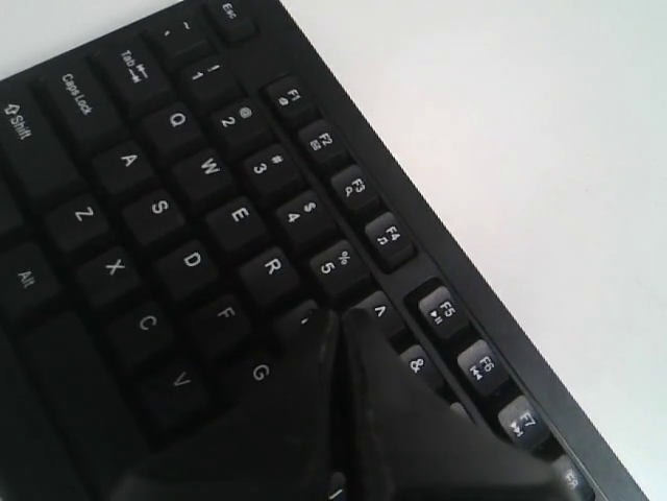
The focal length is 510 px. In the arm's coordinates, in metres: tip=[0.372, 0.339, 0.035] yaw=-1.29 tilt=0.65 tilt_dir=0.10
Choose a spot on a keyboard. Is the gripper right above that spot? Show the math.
Keyboard: pixel (202, 193)
Going straight down, the gripper lands at: (322, 374)
Gap right in the picture ≈ -0.038 m
Gap up in the picture ≈ 0.054 m
Picture right, in the arm's axes = (cos(yaw), sin(yaw)) = (cos(-1.29), sin(-1.29)) = (0.277, -0.961)
Picture up, in the arm's axes = (-sin(yaw), cos(yaw)) = (0.961, 0.277)
Move = gap right * picture right + gap up * picture up = -0.038 * (0.277, -0.961) + 0.054 * (0.961, 0.277) = (0.041, 0.051) m
Goal = tip + move = (0.372, 0.339) + (0.041, 0.051) = (0.413, 0.390) m
Distance to move = sqrt(0.041^2 + 0.051^2) = 0.065 m
Lined up (within 0.02 m)? 0.065 >= 0.02, so no
